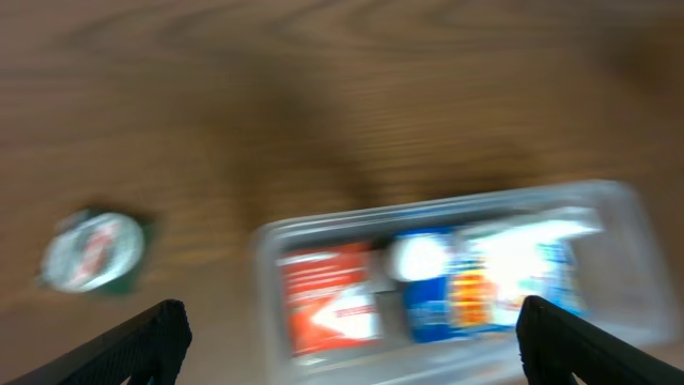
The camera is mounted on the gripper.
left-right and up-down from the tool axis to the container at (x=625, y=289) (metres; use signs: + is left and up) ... [-0.325, -0.201]
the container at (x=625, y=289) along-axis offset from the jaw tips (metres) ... 0.237
